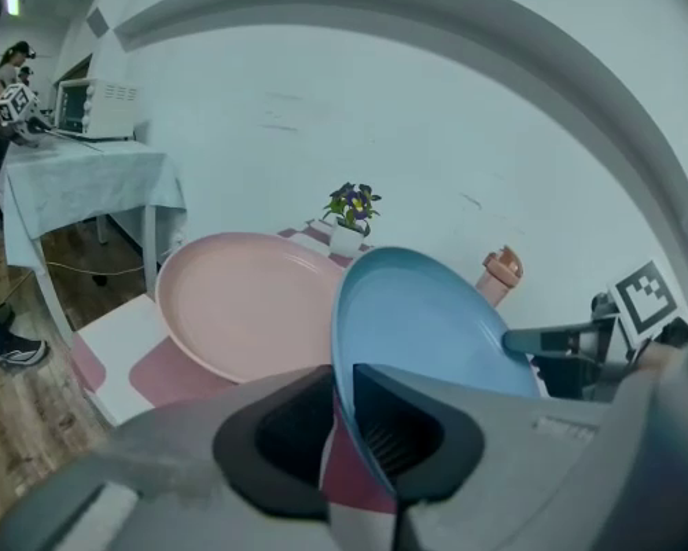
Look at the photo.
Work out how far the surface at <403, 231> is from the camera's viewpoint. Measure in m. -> about 0.571 metres
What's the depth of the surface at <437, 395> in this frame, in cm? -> about 7.3 centimetres
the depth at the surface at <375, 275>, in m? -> about 0.176 metres
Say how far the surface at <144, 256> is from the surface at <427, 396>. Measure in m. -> about 1.154 metres
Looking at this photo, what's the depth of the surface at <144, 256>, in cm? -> about 72.0 centimetres
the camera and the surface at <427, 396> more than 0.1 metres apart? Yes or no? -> no
